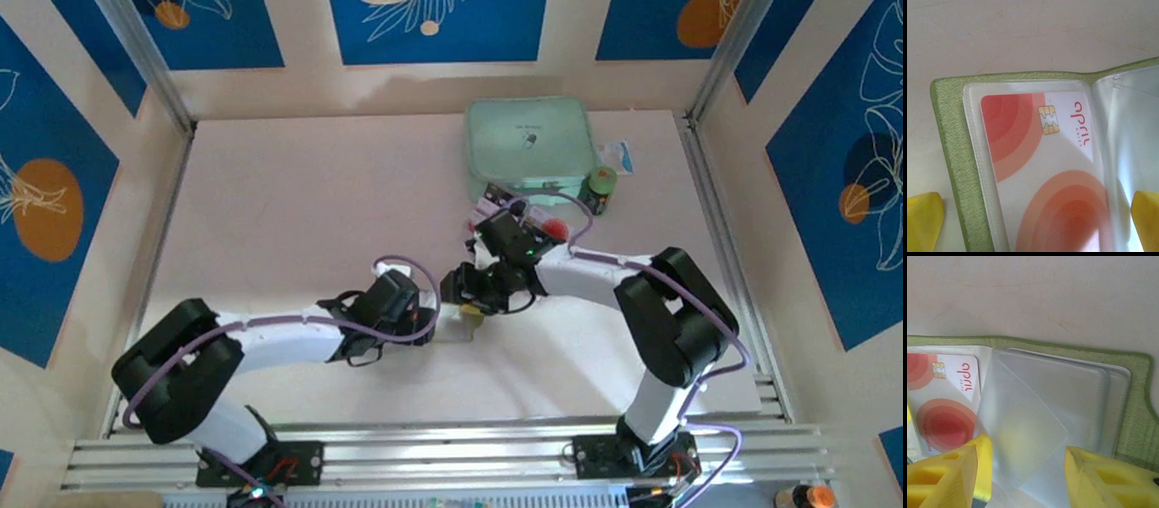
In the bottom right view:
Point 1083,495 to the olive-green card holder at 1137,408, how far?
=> Around 43 mm, point to point.
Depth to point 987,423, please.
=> It's 142 mm away.
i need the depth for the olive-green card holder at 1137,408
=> Roughly 90 mm from the viewpoint.
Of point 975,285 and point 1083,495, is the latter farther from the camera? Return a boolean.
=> false
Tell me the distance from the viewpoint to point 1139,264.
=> Point 1139,264 sits about 75 mm away.
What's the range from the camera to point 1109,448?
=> Its depth is about 102 mm.
